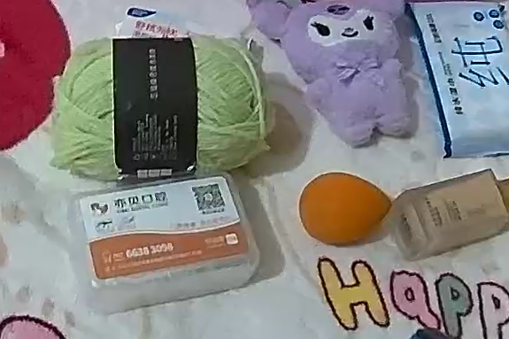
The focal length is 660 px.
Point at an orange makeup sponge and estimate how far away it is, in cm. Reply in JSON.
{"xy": [341, 208], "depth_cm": 35.2}
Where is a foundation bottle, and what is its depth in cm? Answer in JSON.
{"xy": [469, 211], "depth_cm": 35.7}
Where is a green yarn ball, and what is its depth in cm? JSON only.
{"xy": [159, 109], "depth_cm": 33.8}
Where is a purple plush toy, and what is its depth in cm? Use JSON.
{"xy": [354, 60], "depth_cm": 39.8}
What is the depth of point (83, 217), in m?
0.338
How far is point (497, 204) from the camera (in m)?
0.358
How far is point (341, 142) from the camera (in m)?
0.404
